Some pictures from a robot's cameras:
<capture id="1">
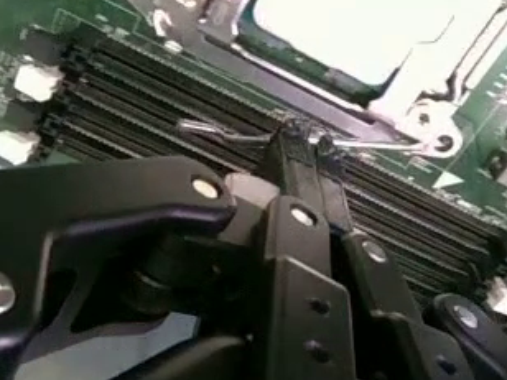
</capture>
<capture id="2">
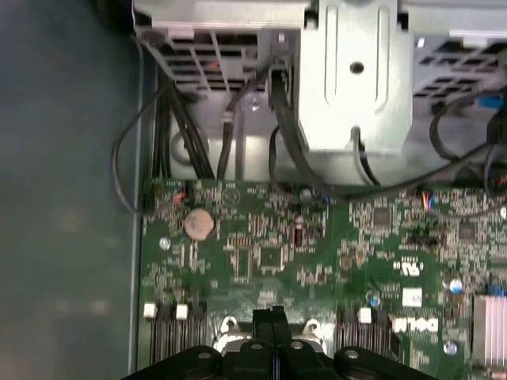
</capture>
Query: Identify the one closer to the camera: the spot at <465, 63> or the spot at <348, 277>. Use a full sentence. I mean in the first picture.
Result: The spot at <465, 63> and the spot at <348, 277> differ in depth, and the closer of them is the spot at <348, 277>.
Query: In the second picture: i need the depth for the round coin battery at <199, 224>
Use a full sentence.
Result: Seen from the camera, the round coin battery at <199, 224> lies at a depth of 20.8 cm.
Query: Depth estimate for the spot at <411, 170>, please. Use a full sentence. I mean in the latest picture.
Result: Looking through the camera, the spot at <411, 170> is about 22.5 cm away.
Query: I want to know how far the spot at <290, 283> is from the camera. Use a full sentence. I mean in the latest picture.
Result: Along the camera's viewing axis, the spot at <290, 283> is 21.2 cm out.
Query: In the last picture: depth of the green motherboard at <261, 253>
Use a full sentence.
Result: The camera is separated from the green motherboard at <261, 253> by 21.3 cm.
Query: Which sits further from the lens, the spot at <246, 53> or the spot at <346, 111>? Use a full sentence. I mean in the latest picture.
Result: For the spot at <346, 111> versus the spot at <246, 53>, the deeper object is the spot at <246, 53>.
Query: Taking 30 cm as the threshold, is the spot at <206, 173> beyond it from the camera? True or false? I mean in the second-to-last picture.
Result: False
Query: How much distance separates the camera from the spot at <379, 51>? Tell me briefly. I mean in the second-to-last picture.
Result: The spot at <379, 51> sits 16.5 cm from the camera.
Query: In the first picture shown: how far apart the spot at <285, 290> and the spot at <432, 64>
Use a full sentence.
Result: The vector from the spot at <285, 290> to the spot at <432, 64> has a length of 9.9 cm.
